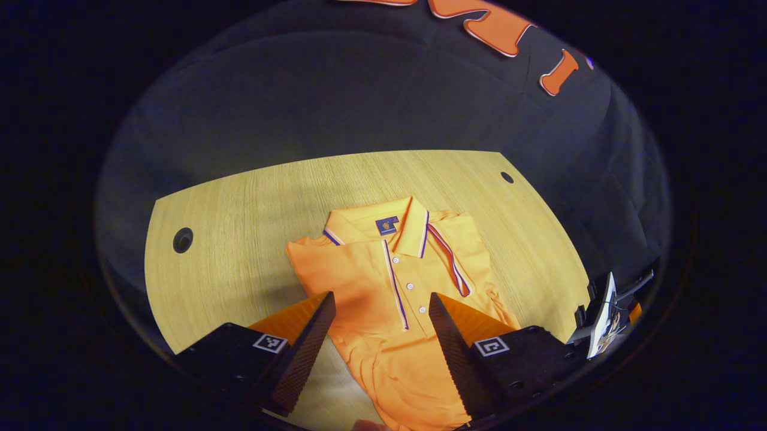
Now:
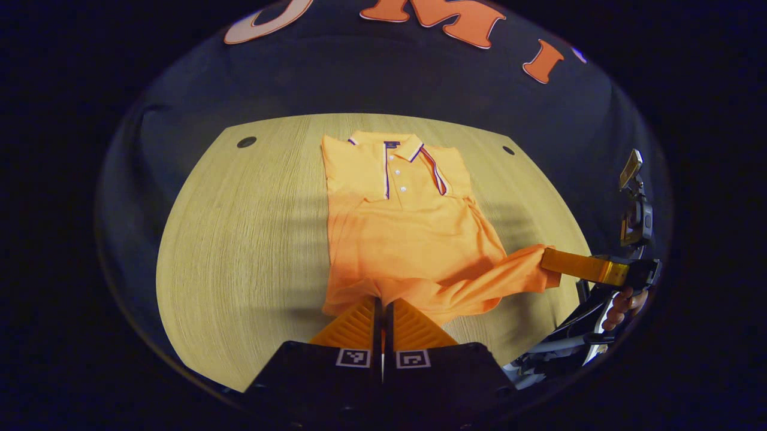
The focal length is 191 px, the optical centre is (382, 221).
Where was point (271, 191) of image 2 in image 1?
hidden
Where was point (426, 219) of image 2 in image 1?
hidden
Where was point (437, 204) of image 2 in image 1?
hidden
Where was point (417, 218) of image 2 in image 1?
hidden
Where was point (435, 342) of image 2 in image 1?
on the gripper
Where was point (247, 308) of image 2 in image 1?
out of view
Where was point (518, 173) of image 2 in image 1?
[526, 208]
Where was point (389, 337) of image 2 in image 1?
on the gripper
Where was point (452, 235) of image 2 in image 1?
hidden
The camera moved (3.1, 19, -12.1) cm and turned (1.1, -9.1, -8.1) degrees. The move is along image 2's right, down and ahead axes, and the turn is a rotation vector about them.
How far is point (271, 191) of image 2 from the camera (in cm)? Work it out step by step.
Match in image 1: hidden, so can't triangulate
Estimated depth ~ 29.4 cm
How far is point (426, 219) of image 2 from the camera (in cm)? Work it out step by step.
Match in image 1: hidden, so can't triangulate
Estimated depth ~ 30.4 cm
